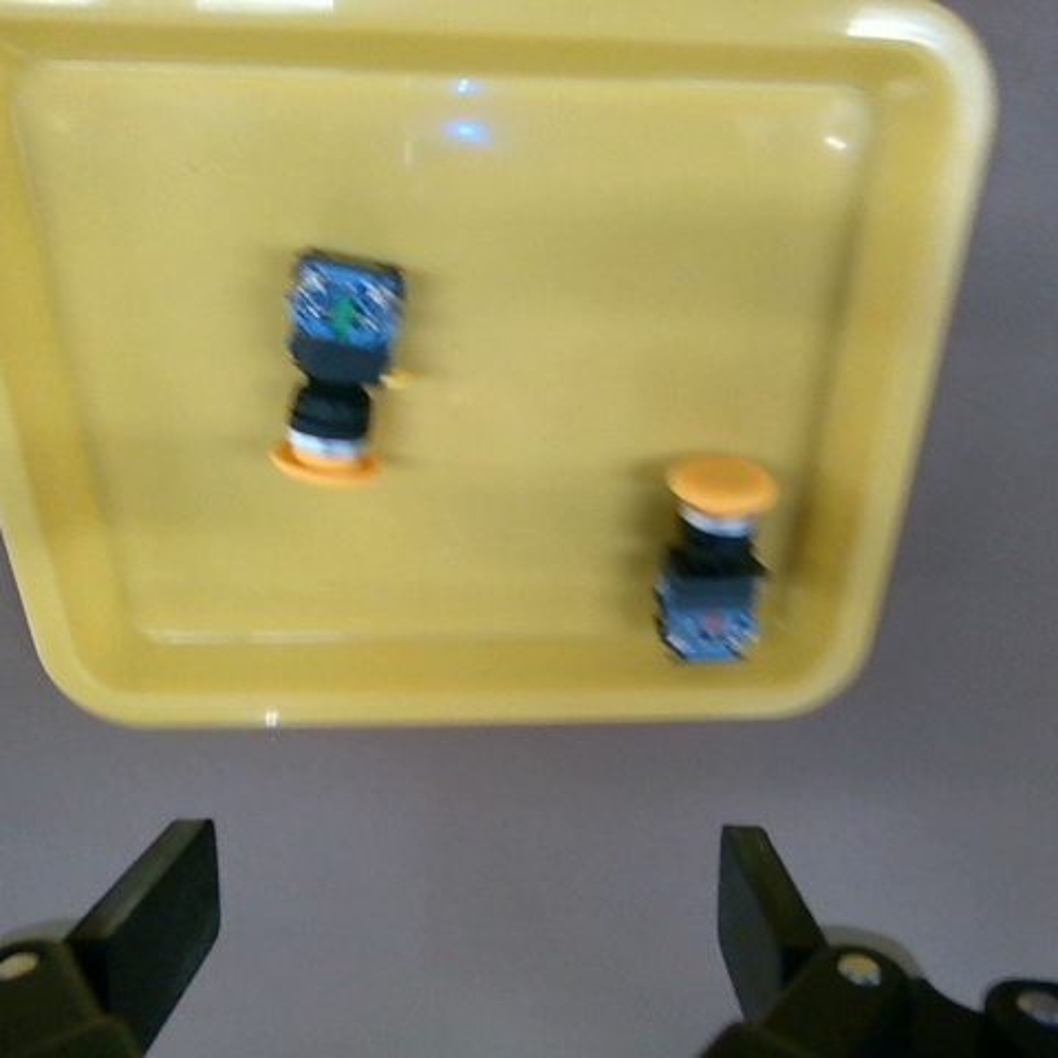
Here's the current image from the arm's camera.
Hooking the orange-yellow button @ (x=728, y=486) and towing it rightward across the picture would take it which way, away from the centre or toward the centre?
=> away from the centre
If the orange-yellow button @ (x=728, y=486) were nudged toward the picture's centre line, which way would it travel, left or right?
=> left
